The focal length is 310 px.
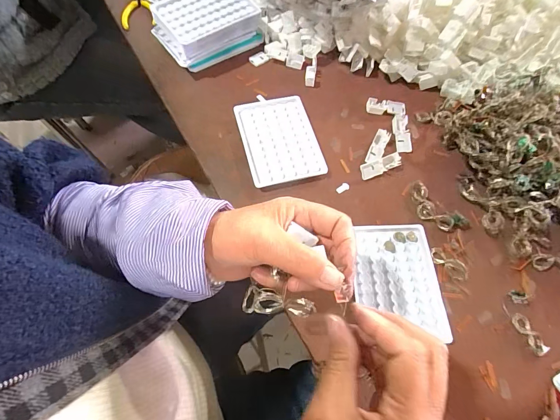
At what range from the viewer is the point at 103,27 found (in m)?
0.84

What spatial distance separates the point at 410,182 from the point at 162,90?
0.37 metres

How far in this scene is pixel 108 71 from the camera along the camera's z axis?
0.77 m

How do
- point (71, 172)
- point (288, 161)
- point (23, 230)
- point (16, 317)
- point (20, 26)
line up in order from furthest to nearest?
1. point (20, 26)
2. point (288, 161)
3. point (71, 172)
4. point (23, 230)
5. point (16, 317)

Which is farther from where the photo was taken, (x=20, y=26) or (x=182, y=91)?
(x=20, y=26)

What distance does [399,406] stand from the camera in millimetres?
167

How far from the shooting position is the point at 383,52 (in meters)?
0.47

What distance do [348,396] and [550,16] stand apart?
22.94 inches

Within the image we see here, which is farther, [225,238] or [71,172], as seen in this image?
[71,172]

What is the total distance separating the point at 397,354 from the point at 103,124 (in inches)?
53.63

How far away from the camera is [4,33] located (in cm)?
60.7

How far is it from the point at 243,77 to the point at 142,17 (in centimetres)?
20.4

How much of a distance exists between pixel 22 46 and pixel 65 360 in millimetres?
716

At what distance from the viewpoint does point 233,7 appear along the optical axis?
18.00 inches

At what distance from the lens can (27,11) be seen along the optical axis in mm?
649

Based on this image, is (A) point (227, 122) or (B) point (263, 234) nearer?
(B) point (263, 234)

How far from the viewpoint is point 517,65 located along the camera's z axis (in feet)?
1.53

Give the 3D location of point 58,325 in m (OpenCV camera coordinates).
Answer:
(-0.144, 0.075, 0.204)

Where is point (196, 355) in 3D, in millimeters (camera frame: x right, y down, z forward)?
(-106, 184, 397)

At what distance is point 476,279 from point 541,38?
0.37 metres

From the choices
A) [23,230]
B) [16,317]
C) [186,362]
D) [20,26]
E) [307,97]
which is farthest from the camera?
[20,26]

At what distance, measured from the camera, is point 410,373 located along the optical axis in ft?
0.57

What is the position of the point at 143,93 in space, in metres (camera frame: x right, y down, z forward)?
(-0.351, -0.299, 0.806)
